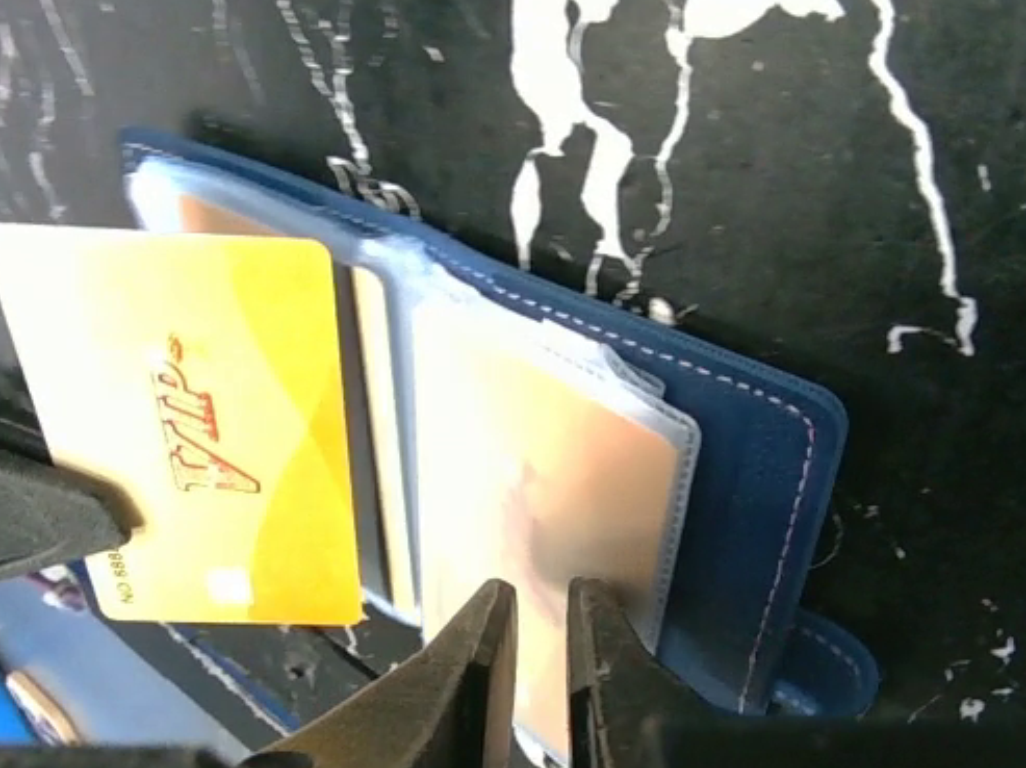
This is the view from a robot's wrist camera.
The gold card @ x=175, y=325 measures 54 mm across.
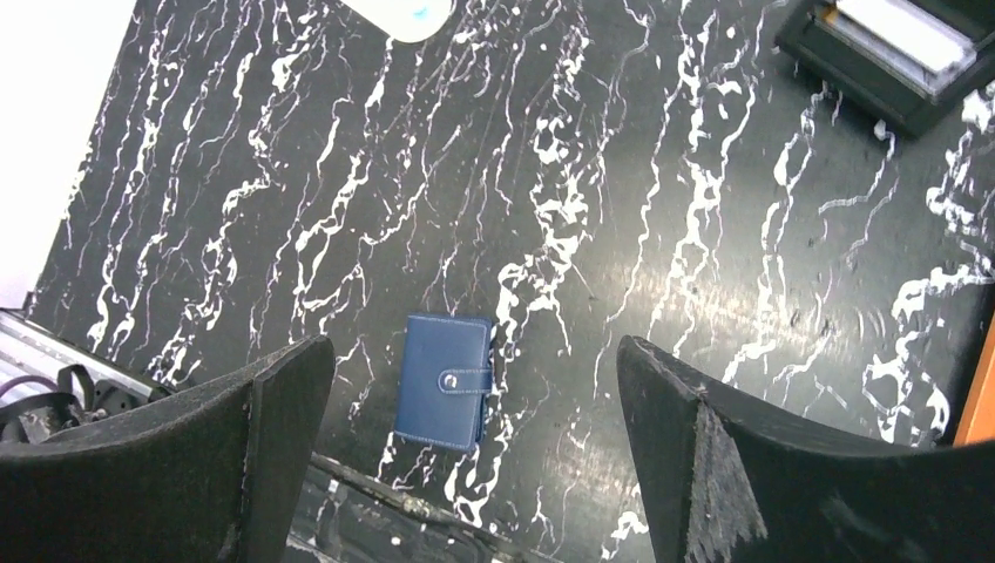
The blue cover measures 77 mm across.
